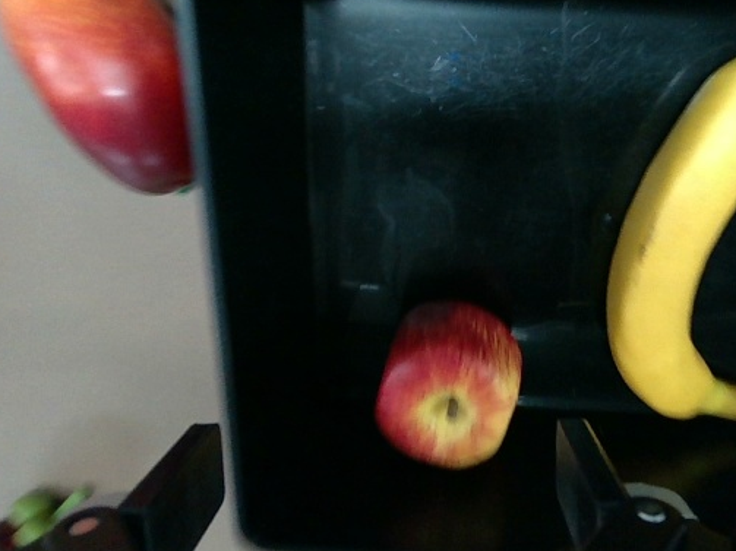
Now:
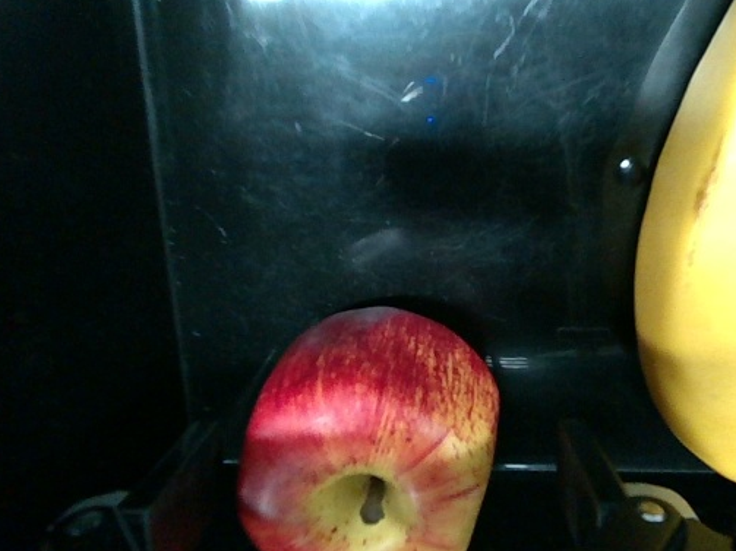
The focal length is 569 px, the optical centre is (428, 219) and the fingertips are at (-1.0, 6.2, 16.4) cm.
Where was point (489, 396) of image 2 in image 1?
[516, 356]
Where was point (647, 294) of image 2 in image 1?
[612, 298]
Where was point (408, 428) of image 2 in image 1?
[475, 372]
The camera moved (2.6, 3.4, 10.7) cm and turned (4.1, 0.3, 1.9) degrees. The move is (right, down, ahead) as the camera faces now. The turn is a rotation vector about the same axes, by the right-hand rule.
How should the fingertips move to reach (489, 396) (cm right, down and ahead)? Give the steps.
In image 1: (516, 356)
Lens distortion: small
With the camera's turn undone = (516, 356) rotated by (-4.1, -0.3, -1.9) degrees = (520, 397)
Disparity in x = 520 − 489 = 31 px
Pixels from centre = 520 − 428 = 92 px
Depth = (focal length × move right − pixels from centre × move ahead) ÷ disparity = (569 × 2.6 − 92 × 10.7) ÷ 31 = (1479.4 − 984.4) ÷ 31 = 495 ÷ 31 = 16.0 cm
Right of the camera = (x − centre x) × depth ÷ focal length = (489 − 428) × 16.0 ÷ 569 = 1.7 cm
Down from the camera = (y − centre y) × depth ÷ focal length = (396 − 219) × 16.0 ÷ 569 = 5.0 cm
From the fingertips = (right, down, depth) − fingertips = (1.7, 5.0, 16.0) − (-1.0, 6.2, 16.4) = (2.7, -1.2, -0.4) cm
Between the fingers? maybe
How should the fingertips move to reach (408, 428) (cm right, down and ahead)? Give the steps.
In image 1: (475, 372)
Lens distortion: small
With the camera's turn undone = (475, 372) rotated by (-4.1, -0.3, -1.9) degrees = (479, 415)
Disparity in x = 479 − 408 = 71 px
Pixels from centre = 479 − 428 = 51 px
Depth = (focal length × move right − pixels from centre × move ahead) ÷ disparity = (569 × 2.6 − 51 × 10.7) ÷ 71 = (1479.4 − 545.7) ÷ 71 = 933.7 ÷ 71 = 13.2 cm
Right of the camera = (x − centre x) × depth ÷ focal length = (408 − 428) × 13.2 ÷ 569 = -0.5 cm
Down from the camera = (y − centre y) × depth ÷ focal length = (428 − 219) × 13.2 ÷ 569 = 4.8 cm
From the fingertips = (right, down, depth) − fingertips = (-0.5, 4.8, 13.2) − (-1.0, 6.2, 16.4) = (0.5, -1.4, -3.2) cm
Between the fingers? maybe
